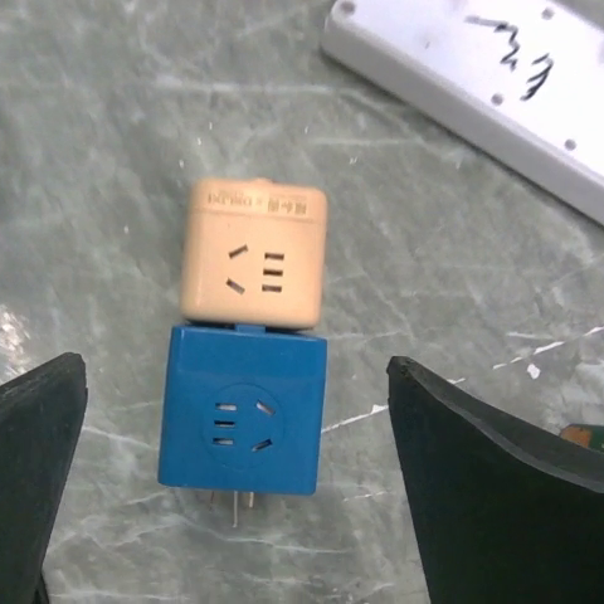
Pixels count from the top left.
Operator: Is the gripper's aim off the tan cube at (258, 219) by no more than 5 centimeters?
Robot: Yep.
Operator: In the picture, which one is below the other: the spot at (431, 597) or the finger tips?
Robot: The spot at (431, 597).
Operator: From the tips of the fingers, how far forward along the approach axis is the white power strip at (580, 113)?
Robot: 6.4 inches.
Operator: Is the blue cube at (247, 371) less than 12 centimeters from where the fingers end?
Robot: Yep.
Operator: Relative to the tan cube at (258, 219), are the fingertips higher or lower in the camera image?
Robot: Lower.
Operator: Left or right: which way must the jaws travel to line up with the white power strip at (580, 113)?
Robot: Right.
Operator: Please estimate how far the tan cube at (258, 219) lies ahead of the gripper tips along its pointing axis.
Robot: 3.2 inches.
